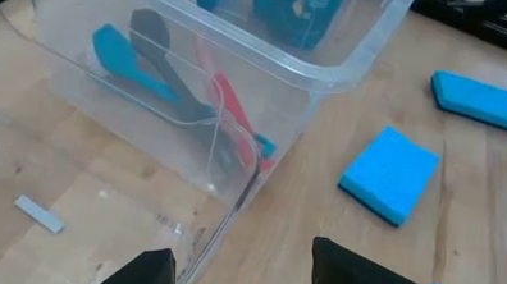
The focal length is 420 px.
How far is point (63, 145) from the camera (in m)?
0.332
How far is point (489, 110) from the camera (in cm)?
47.2
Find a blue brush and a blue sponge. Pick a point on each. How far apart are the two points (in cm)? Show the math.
Blue brush: pixel (115, 54), depth ≈ 28.2 cm
Blue sponge: pixel (386, 177), depth ≈ 36.4 cm
Difference across the image ≈ 23.6 cm
Depth difference = 36.4 - 28.2 = 8.2 cm
Total distance = √(difference across the image² + depth difference²) = √(23.6² + 8.2²) = 25.0 cm
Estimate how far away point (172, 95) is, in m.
0.280
